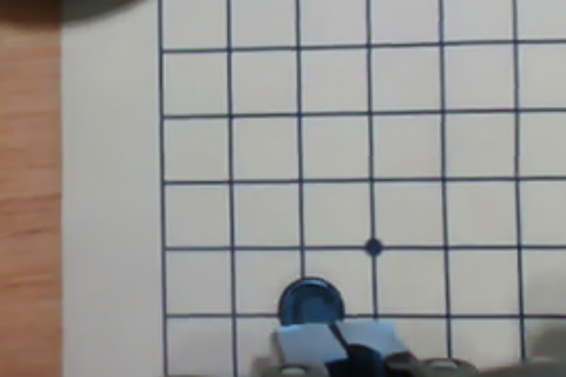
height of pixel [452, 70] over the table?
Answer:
0.0 cm.
